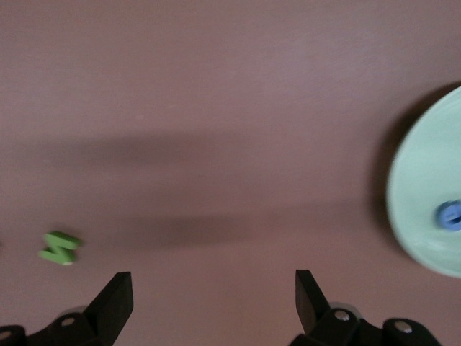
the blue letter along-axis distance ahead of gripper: 11.5 cm
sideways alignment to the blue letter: right by 23.2 cm
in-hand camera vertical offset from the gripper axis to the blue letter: up by 0.4 cm
